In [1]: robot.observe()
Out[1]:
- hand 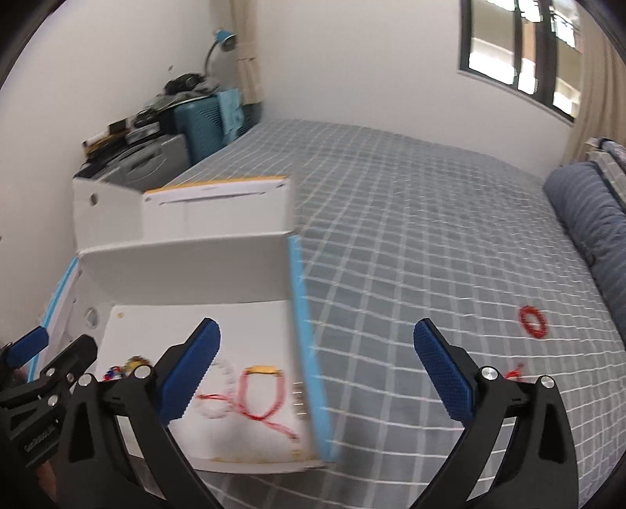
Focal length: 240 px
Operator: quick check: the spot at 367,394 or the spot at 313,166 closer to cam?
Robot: The spot at 367,394
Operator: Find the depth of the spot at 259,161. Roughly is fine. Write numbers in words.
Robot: Thirty-two inches
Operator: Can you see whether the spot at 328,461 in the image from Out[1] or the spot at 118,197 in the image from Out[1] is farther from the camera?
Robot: The spot at 118,197 in the image from Out[1]
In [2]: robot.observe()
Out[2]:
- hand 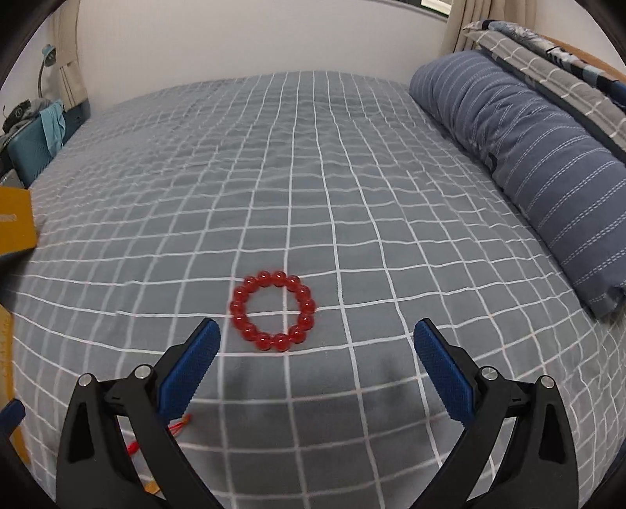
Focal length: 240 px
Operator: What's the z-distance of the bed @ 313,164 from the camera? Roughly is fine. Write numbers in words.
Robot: Fifteen inches
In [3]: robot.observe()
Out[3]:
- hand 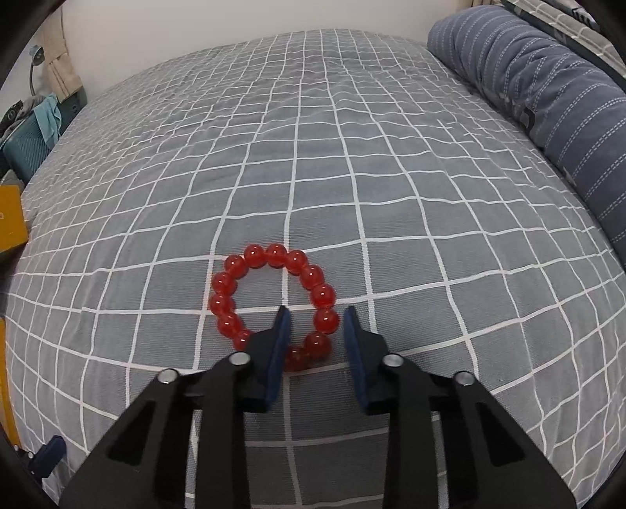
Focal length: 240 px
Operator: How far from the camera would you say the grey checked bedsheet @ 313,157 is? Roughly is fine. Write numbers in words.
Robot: Eight inches
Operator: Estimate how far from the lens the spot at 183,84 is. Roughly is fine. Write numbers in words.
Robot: Eighteen inches
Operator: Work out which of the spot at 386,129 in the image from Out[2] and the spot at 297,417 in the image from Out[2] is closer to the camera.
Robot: The spot at 297,417 in the image from Out[2]
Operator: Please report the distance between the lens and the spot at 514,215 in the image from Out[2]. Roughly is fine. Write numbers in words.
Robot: Thirteen inches
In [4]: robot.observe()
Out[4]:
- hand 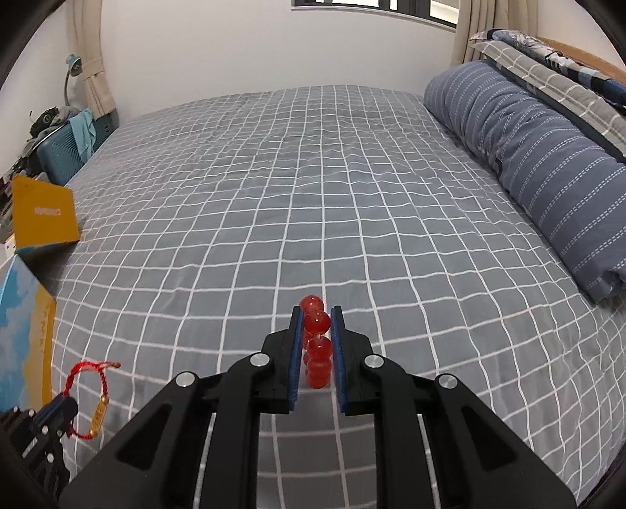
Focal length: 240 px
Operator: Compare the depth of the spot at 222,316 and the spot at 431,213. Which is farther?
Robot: The spot at 431,213
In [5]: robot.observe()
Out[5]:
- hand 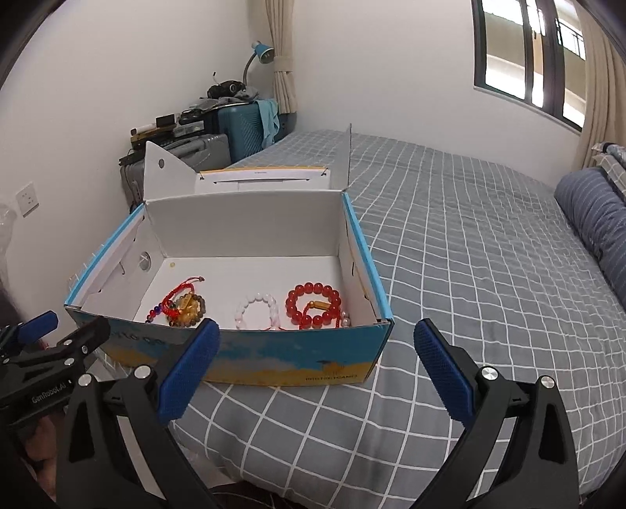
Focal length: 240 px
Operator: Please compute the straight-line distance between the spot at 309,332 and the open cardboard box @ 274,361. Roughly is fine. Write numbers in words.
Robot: Two inches
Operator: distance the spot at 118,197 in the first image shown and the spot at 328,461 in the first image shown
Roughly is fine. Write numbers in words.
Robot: Twenty inches
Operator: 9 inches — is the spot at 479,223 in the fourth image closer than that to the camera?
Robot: Nope
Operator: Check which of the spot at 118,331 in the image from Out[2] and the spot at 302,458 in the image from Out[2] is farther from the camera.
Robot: The spot at 118,331 in the image from Out[2]
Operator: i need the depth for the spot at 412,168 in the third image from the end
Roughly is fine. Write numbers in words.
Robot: Eight inches
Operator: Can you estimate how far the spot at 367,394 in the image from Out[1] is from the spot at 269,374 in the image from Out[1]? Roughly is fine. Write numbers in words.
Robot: Five inches
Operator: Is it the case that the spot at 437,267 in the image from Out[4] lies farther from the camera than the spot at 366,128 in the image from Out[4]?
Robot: Nope
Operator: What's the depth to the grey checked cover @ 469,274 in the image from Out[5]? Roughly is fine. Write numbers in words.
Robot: Fifteen inches
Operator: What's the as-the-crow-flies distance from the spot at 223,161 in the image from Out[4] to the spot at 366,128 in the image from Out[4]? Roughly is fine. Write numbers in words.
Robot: Sixteen inches
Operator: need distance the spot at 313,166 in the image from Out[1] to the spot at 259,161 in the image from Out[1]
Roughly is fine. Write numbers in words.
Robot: Eight inches
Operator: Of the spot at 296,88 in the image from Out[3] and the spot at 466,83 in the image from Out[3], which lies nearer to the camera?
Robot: The spot at 296,88 in the image from Out[3]
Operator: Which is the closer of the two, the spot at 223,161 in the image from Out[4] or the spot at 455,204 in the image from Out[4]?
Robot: The spot at 455,204 in the image from Out[4]
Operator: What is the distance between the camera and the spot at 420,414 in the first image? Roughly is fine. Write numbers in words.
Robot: Nine inches
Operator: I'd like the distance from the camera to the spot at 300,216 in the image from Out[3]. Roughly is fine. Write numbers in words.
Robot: Seven inches
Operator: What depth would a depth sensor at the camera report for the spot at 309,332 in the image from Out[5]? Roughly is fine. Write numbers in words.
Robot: Six inches
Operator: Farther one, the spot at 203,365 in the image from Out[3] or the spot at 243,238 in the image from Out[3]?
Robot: The spot at 243,238 in the image from Out[3]
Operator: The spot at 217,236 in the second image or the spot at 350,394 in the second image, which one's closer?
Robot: The spot at 350,394 in the second image
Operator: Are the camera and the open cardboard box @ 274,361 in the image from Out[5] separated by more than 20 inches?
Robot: Nope
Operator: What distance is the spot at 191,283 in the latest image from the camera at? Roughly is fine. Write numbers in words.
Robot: Thirteen inches
